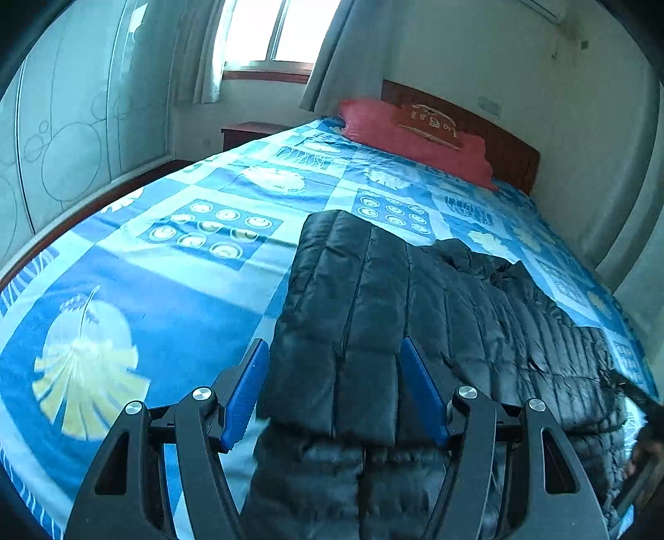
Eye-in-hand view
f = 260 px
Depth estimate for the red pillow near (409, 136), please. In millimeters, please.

That's 982 mm.

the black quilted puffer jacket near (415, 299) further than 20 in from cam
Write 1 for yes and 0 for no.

0

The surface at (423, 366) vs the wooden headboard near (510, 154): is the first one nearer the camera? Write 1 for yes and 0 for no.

1

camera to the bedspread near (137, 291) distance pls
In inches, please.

That's 7.2 in.

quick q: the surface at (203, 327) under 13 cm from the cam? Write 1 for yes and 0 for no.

0

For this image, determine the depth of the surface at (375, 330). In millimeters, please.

Somewhere near 166 mm.

